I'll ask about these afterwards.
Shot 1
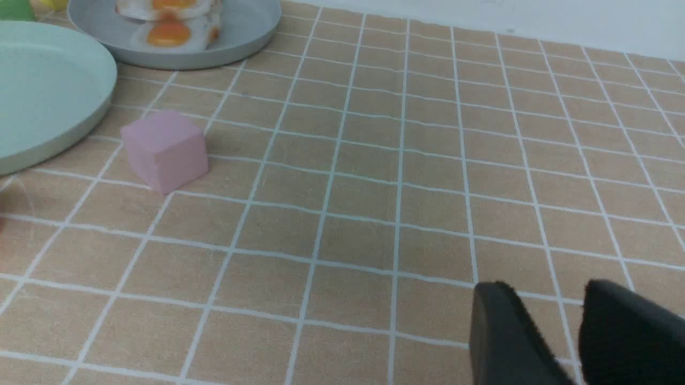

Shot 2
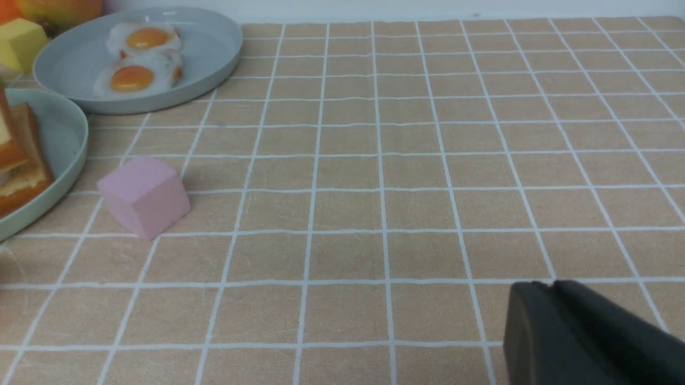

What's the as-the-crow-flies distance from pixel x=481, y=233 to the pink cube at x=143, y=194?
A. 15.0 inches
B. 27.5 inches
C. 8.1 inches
C.
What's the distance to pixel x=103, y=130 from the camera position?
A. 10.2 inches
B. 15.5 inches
B.
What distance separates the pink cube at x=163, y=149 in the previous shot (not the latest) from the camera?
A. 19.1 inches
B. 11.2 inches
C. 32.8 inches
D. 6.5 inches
B.
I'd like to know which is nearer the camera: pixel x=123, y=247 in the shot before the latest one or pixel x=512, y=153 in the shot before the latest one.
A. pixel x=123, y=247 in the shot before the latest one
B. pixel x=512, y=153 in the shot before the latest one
A.
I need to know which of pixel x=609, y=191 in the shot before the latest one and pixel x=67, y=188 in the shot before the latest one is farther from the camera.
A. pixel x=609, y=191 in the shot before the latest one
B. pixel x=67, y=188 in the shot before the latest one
A.
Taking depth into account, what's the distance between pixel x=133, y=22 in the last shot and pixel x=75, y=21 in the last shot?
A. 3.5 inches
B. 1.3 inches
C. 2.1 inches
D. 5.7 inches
C.
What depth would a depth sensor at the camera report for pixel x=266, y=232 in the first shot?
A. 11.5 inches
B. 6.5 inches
A.
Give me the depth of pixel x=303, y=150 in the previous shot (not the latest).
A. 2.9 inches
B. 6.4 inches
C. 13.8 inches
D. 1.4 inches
C.
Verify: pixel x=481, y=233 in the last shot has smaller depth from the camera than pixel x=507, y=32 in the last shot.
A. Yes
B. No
A.
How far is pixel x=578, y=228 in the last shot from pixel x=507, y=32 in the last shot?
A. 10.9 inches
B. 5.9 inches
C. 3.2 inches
A.
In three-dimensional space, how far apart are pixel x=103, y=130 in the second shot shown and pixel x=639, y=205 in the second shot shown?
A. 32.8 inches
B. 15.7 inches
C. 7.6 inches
B.
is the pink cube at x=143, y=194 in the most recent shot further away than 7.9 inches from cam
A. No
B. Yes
B.
